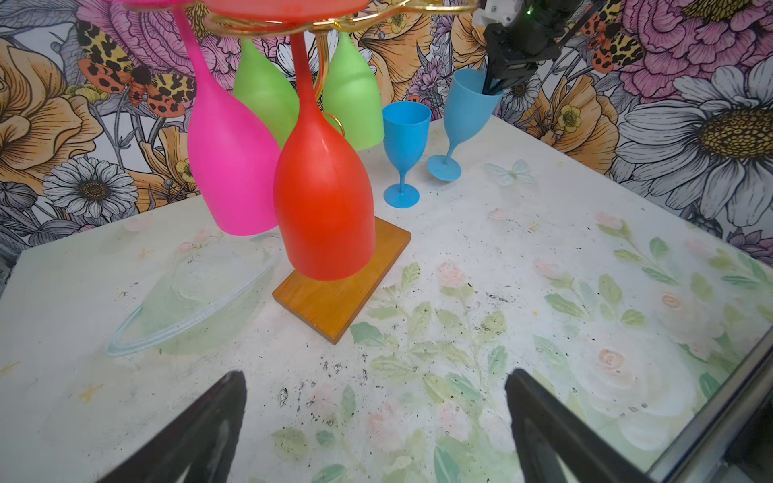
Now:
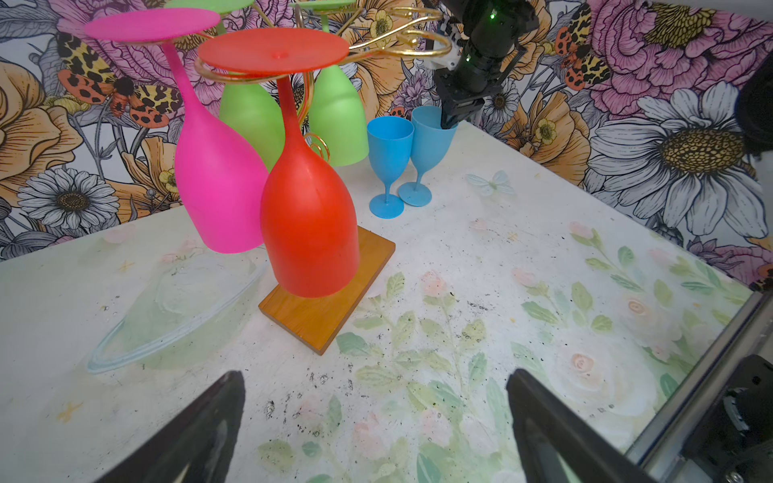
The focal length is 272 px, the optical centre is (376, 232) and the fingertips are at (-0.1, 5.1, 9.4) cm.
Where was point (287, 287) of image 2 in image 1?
[301, 270]
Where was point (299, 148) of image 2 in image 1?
[314, 118]
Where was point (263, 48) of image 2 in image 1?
[277, 5]
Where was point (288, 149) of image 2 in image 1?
[302, 120]
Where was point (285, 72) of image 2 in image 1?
[301, 20]
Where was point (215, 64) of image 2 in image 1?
[224, 12]
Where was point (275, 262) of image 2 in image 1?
[289, 242]
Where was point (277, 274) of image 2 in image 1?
[291, 255]
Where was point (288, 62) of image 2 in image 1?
[304, 12]
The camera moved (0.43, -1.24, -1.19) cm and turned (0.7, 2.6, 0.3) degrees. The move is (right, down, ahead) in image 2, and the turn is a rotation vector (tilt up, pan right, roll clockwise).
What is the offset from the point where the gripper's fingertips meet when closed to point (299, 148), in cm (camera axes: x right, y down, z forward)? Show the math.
Match in image 1: (314, 118)
Lens distortion: small
Without the rotation = (314, 118) rotated by (-0.7, -2.6, -0.3) degrees = (301, 121)
Parallax in y = 121 - 148 = -27 px
Pixels from centre = 121 - 232 = -111 px
Depth = (focal length * move down - pixels from centre * move ahead) / parallax = (272 * (-1.24) - (-111) * (-1.19)) / (-27) = (-337.28 - 132.09) / (-27) = -469.37 / (-27) = 17.4 cm
Right of the camera ≈ -5.0 cm
Down from the camera ≈ -5.0 cm
Offset = (right, down, depth) - fingertips = (-5.0, -5.0, 17.4) - (-0.1, 5.1, 9.4) = (-4.9, -10.1, 8.0) cm
If I closed now, would that point be between the fingertips? no
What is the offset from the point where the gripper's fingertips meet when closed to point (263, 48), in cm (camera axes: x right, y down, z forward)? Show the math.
Match in image 1: (277, 5)
Lens distortion: small
Without the rotation = (277, 5) rotated by (-0.7, -2.6, -0.3) degrees = (263, 7)
Parallax in y = 7 - 48 = -41 px
Pixels from centre = 7 - 232 = -225 px
Depth = (focal length * move down - pixels from centre * move ahead) / parallax = (272 * (-1.24) - (-225) * (-1.19)) / (-41) = (-337.28 - 267.75) / (-41) = -605.03 / (-41) = 14.8 cm
Right of the camera ≈ -6.2 cm
Down from the camera ≈ -9.4 cm
Offset = (right, down, depth) - fingertips = (-6.2, -9.4, 14.8) - (-0.1, 5.1, 9.4) = (-6.1, -14.5, 5.4) cm
If I closed now, would that point be between the fingertips? no
